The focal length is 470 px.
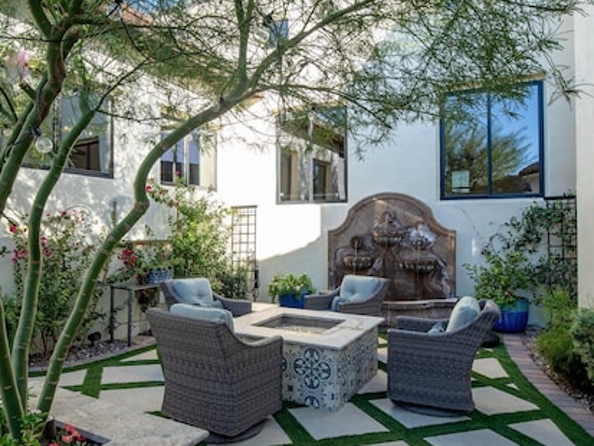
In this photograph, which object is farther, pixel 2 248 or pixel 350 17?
pixel 2 248

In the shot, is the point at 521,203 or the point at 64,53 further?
the point at 521,203

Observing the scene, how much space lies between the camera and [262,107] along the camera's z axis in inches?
149

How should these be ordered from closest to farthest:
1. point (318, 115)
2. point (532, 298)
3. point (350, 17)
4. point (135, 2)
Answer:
point (135, 2), point (350, 17), point (318, 115), point (532, 298)

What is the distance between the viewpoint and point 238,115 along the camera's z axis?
3.52m

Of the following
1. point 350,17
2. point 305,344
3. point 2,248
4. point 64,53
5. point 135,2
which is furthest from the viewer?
point 2,248

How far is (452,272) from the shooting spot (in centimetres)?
767

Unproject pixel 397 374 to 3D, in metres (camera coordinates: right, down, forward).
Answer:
(0.82, 1.26, 4.08)

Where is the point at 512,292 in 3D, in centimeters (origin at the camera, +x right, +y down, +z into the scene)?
(307, 100, 724)

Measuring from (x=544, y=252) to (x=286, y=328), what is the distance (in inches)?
178

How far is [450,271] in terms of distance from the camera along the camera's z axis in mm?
7674

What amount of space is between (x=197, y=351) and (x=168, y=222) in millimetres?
4665

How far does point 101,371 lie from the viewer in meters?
4.85

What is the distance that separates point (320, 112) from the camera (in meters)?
3.23

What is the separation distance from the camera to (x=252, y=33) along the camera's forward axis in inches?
102

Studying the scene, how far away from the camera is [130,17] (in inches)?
86.3

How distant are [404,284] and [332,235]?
1.44m

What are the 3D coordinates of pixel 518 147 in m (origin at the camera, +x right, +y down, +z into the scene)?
(3.37, -1.17, 7.67)

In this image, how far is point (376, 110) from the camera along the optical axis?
9.84 ft

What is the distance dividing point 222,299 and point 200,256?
167 centimetres

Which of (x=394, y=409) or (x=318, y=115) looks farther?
(x=394, y=409)

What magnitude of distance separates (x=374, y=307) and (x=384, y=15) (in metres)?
4.36

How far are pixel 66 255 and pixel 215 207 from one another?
348 cm
